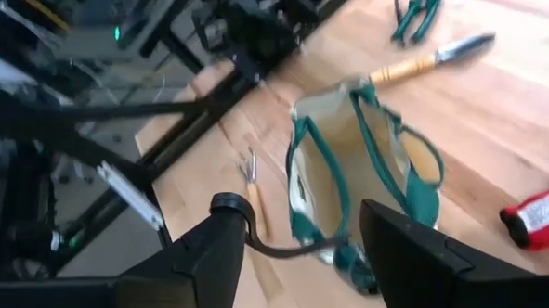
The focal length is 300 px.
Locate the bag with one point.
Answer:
[358,168]

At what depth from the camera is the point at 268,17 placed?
38.2cm

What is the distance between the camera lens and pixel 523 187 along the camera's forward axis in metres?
0.315

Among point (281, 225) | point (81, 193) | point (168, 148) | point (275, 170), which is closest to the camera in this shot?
point (281, 225)

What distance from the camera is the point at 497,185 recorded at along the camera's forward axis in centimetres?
32.8

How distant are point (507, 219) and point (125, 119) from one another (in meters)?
0.558

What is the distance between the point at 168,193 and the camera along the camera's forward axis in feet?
1.956

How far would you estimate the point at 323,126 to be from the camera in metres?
0.321

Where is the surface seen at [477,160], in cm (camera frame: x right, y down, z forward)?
(24.1, 0.7, 35.0)

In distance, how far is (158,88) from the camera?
2.536 meters

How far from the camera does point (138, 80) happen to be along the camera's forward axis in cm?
279.9

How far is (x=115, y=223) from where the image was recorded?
63.3 centimetres

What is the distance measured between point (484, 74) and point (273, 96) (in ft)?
1.101

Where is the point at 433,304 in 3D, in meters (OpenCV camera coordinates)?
(0.035, 0.033, 0.064)

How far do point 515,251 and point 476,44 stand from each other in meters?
0.283

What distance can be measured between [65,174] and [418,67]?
302.5cm

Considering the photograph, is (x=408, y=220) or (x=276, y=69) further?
(x=276, y=69)

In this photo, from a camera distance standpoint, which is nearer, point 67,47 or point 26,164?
point 26,164
